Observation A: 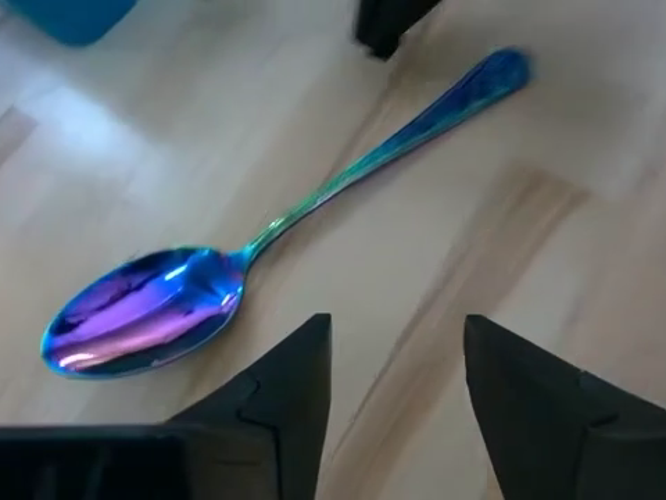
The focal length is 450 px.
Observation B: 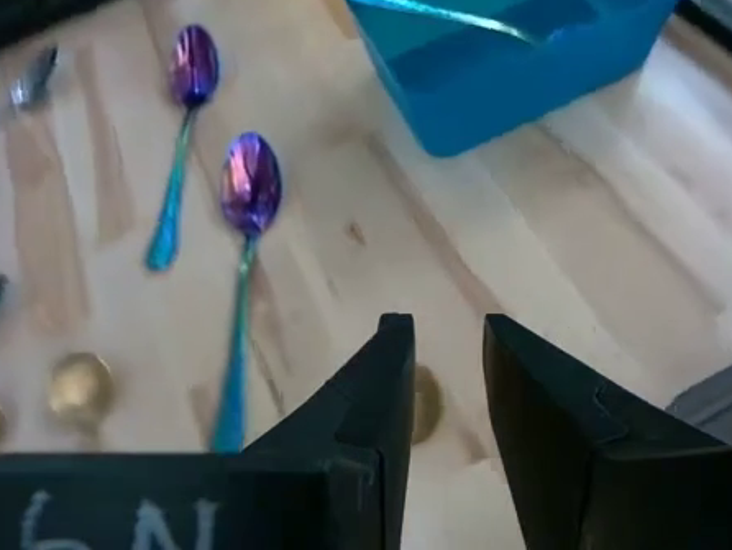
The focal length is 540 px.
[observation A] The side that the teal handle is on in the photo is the right.
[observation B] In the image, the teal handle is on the left.
